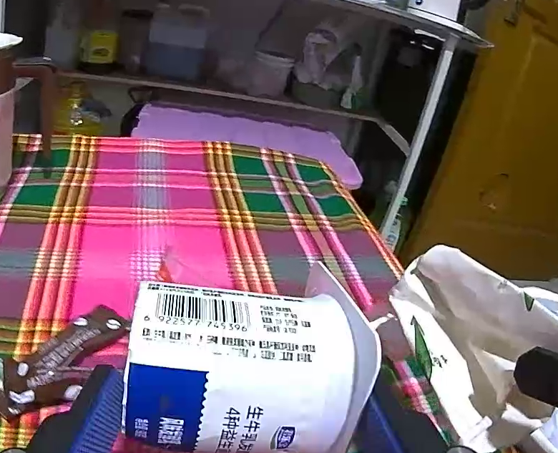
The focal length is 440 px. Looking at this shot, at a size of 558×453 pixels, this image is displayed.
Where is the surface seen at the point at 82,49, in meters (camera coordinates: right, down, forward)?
(-0.521, -0.491, 1.044)

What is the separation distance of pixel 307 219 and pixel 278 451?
31.0 cm

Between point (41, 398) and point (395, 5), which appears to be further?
point (395, 5)

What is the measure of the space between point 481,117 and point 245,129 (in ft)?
2.05

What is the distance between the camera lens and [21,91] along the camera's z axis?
0.98m

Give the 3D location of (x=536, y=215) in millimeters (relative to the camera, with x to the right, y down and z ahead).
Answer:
(870, -51, 1304)

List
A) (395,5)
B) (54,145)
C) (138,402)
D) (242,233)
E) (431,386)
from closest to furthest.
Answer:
(138,402), (431,386), (242,233), (54,145), (395,5)

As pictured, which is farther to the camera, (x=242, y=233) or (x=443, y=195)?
(x=443, y=195)

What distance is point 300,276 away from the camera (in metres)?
0.33

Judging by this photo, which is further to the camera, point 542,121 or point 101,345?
point 542,121

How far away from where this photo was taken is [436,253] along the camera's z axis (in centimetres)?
19.1

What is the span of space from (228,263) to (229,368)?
0.23 m

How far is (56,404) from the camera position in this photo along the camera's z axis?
19.0 cm

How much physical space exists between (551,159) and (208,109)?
106.4cm

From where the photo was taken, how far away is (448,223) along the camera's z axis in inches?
48.18

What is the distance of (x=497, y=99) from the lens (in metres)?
1.03

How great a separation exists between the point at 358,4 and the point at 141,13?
1.926ft

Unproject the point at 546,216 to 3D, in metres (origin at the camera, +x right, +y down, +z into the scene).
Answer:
(0.930, -0.049, 1.326)

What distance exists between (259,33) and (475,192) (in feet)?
2.60

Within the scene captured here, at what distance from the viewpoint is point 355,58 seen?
1175 millimetres

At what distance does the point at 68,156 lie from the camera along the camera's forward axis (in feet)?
1.34

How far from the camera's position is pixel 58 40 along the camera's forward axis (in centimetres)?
99.6

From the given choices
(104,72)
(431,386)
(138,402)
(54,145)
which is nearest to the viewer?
(138,402)
